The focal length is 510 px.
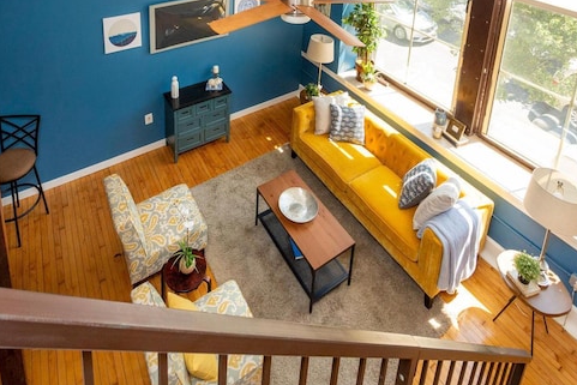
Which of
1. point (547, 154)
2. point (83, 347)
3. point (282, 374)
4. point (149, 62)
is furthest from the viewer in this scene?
point (149, 62)

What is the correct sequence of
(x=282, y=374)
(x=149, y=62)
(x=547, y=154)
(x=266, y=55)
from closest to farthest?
(x=282, y=374)
(x=547, y=154)
(x=149, y=62)
(x=266, y=55)

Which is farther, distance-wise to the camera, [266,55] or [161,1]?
[266,55]

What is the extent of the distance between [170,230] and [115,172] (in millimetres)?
1793

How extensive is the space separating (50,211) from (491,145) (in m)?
4.72

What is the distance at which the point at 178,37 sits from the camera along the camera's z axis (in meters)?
5.91

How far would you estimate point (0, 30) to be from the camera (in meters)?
4.70

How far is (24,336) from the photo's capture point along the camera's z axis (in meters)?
0.59

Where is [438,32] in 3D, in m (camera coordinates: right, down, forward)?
(1.65, -1.76, 5.65)

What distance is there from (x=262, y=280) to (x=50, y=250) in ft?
6.93

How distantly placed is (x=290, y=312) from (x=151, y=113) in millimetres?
3092

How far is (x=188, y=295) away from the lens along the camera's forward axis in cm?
473

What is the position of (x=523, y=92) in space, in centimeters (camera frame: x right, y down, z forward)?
(224, -95, 490)

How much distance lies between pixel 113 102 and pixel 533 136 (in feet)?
14.6

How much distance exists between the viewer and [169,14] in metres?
5.68

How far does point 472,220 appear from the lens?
4.55 m

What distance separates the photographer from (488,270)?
5132mm

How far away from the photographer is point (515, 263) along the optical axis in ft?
14.1

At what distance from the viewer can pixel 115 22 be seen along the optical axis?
534cm

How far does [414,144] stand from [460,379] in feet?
13.0

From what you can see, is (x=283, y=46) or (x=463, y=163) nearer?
(x=463, y=163)

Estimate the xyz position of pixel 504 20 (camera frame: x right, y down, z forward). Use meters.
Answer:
(2.04, -1.62, 4.86)
